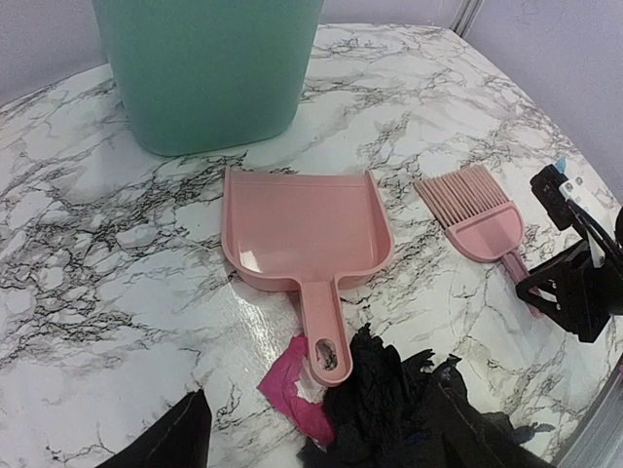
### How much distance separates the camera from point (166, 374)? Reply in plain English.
It's about 0.212 m away.

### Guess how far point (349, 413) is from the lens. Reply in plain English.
Close to 0.201 m.

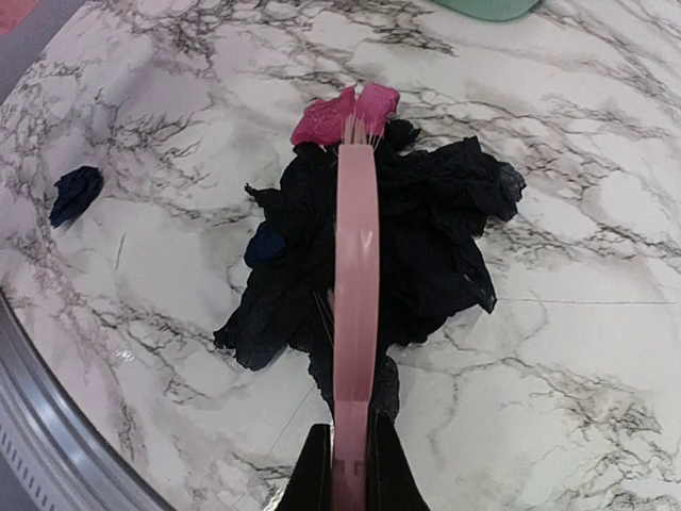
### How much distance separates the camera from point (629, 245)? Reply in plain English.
It's about 0.187 m away.

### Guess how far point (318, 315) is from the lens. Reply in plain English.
Close to 0.197 m.

